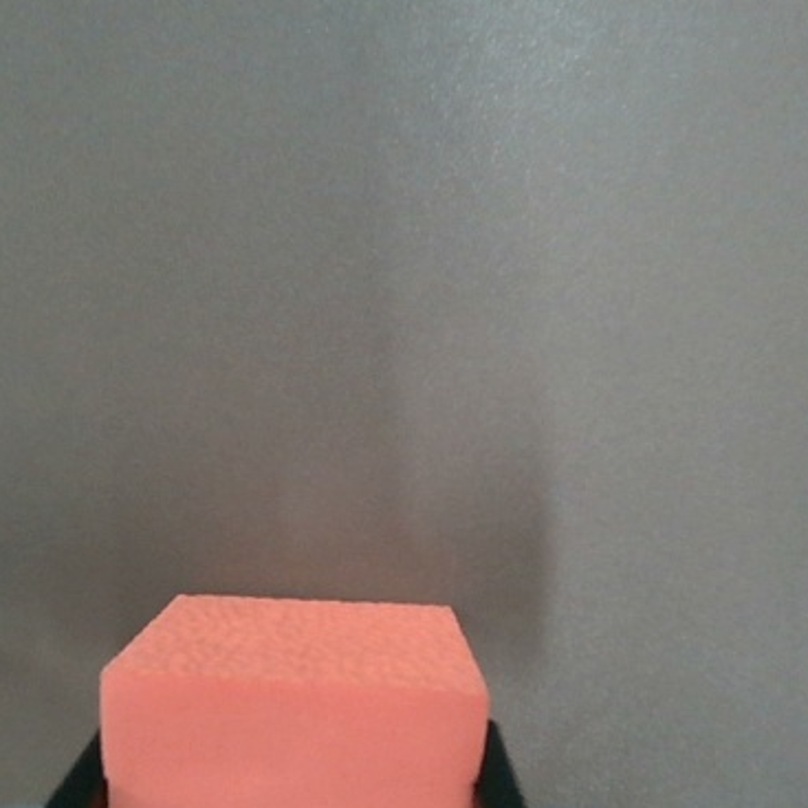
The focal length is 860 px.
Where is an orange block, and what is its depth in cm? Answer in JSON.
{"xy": [293, 740], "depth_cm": 12.6}
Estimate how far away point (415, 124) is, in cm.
18.4
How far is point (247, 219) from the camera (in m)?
0.187
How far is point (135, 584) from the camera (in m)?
0.190
